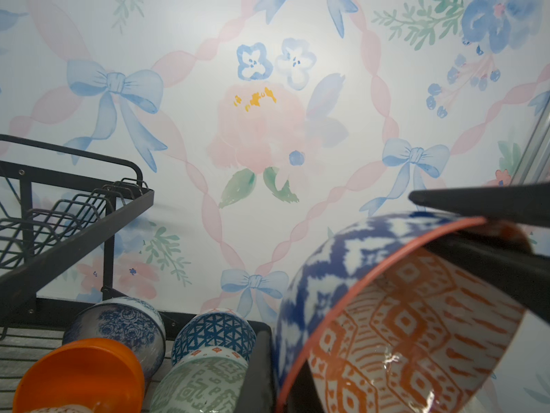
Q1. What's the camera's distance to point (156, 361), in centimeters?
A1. About 31.0 centimeters

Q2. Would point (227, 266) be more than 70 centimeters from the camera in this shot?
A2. No

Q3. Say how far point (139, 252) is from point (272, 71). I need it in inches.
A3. About 15.8 inches

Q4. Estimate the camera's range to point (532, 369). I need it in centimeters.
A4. About 42.3 centimeters

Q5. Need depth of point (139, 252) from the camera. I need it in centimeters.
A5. About 44.8 centimeters

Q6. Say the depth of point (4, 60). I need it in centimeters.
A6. About 36.0 centimeters

